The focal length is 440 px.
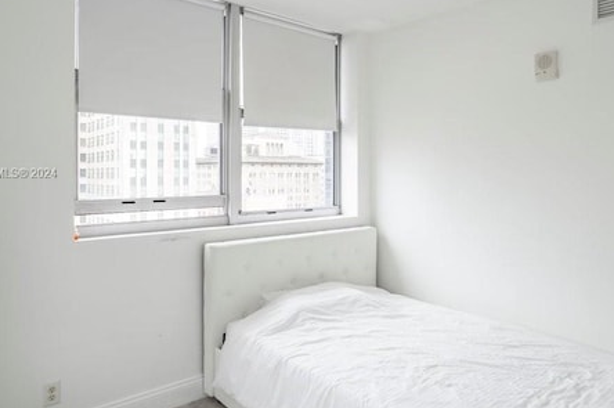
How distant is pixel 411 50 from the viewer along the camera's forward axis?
3.26 meters

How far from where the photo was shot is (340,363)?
2.11 meters

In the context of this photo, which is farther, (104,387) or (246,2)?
(246,2)

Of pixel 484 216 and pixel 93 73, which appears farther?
pixel 484 216

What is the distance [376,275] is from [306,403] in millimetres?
1800

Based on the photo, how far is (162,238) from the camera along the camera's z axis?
2.61 meters

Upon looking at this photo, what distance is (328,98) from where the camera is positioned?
359 centimetres

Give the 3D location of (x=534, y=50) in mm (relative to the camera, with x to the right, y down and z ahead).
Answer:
(1384, -934, 2545)

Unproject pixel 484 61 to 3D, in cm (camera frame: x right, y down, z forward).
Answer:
(118, -95, 280)

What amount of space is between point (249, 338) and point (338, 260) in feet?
3.44

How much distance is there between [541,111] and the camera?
2.55m

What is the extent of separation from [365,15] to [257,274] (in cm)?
199

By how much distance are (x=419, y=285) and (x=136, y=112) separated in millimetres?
2329

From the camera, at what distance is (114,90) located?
2488mm

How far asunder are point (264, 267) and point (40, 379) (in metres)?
1.29

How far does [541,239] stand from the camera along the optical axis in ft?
8.60

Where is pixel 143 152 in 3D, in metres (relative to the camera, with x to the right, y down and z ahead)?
(-0.99, -0.32, 2.68)

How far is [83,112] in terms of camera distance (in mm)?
2421

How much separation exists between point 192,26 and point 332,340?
211cm

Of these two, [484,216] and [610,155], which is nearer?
[610,155]

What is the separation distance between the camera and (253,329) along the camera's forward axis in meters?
2.52
